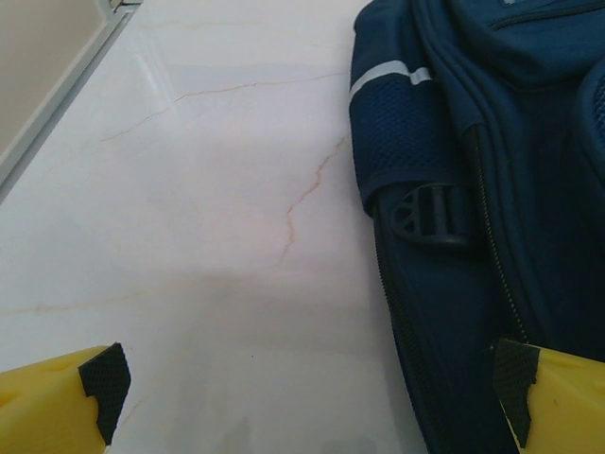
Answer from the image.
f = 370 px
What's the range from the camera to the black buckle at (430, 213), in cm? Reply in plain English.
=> It's 15.9 cm away.
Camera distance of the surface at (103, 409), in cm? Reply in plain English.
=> I'd say 8.5 cm.
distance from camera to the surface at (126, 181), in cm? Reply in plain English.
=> Depth: 22.9 cm.
